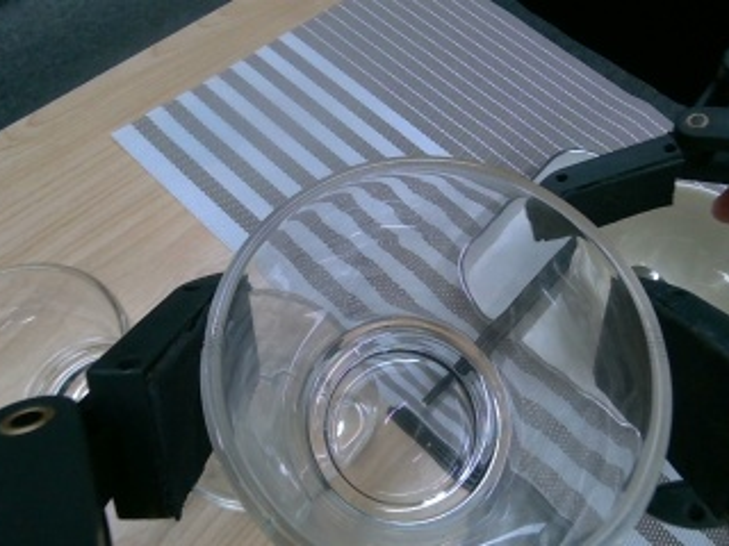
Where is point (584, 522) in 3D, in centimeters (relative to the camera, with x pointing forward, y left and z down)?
(7.0, -3.2, 3.6)

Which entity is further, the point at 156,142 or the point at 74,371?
the point at 156,142

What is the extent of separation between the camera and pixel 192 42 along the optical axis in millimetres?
354

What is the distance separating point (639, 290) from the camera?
7.3cm

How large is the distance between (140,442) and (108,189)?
26.9 cm

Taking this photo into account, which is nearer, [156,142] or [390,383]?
[390,383]

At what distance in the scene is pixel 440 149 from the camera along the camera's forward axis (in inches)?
13.08

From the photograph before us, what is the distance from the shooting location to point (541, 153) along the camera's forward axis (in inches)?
13.32

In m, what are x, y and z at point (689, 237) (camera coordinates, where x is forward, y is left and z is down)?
(0.267, -0.179, -0.019)

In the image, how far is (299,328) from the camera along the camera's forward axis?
106 millimetres

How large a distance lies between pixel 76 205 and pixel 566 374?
29.1cm

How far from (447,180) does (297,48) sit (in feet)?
1.041

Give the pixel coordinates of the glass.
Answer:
[429, 365]

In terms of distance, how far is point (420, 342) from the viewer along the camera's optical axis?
12.1 centimetres

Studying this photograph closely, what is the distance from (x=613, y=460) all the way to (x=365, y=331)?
2.38 inches

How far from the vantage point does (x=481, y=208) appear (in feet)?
0.291

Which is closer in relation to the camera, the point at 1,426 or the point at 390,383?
the point at 1,426

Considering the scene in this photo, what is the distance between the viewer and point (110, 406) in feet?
0.219
